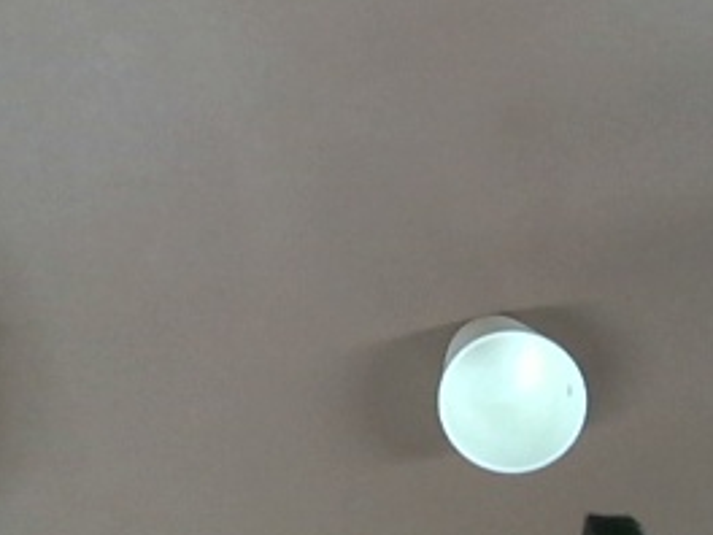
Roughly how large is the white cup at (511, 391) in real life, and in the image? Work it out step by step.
True span ~ 7.9 cm
Opposite edges: (511, 320), (511, 471)
Span in pixels = 471 - 320 = 151 px
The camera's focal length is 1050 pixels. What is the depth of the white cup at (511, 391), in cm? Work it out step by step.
Distance = focal length * true span / span in pixels = 1050 * 7.9 / 151 = 54.9 cm
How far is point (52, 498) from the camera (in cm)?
65.0
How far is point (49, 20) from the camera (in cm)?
62.3
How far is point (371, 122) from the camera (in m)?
0.622
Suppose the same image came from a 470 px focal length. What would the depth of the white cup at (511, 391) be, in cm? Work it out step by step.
Distance = focal length * true span / span in pixels = 470 * 7.9 / 151 = 24.6 cm
